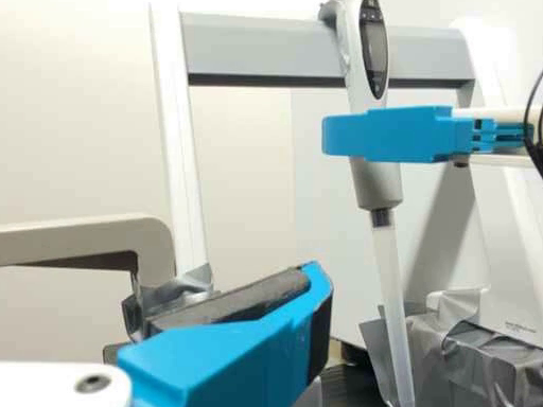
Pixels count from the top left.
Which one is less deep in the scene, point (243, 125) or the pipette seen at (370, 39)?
The nearer one is the pipette seen at (370, 39).
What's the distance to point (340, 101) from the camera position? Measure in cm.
58.3 centimeters, roughly.
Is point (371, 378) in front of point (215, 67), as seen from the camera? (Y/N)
N
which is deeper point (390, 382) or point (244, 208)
Point (244, 208) is further away.
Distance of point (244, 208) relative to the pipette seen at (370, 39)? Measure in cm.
Somewhere around 56.3 centimeters.
